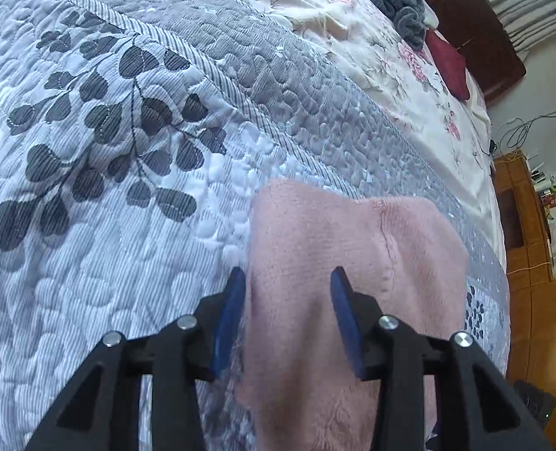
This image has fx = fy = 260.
<question>I need the actual distance from point [470, 85] to point [464, 44], not the on-screen one. (Unit: millimetres)</question>
<answer>379 millimetres</answer>
<question>Give the pixel coordinates of a grey quilted bedspread.</question>
<answer>[98, 187]</answer>
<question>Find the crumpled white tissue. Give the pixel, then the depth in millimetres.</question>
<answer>not found</answer>
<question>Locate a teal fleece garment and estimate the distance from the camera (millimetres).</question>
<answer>not in frame</answer>
<question>How far off is the pink knit garment seen at [354, 255] from whoever took this picture (millimetres)?</question>
<answer>170 millimetres</answer>
